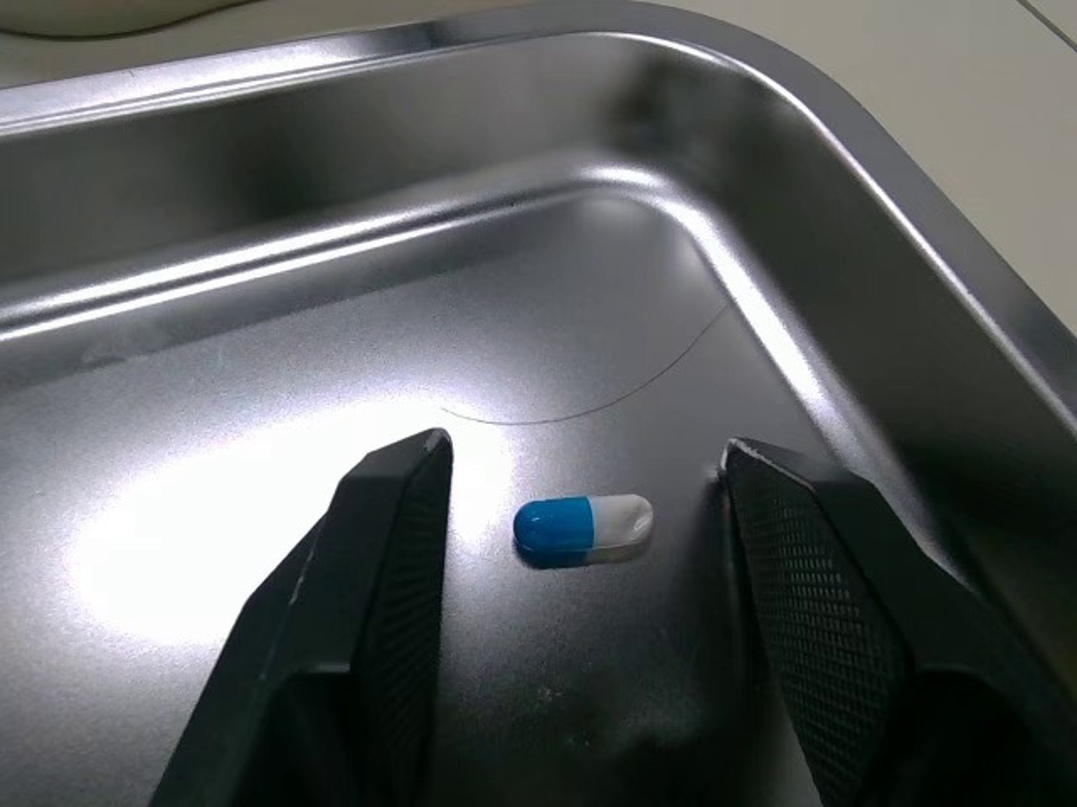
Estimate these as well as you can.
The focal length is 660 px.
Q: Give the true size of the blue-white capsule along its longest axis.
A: Around 0.8 inches, longest side.
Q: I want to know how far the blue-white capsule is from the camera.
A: I'd say 3.8 inches.
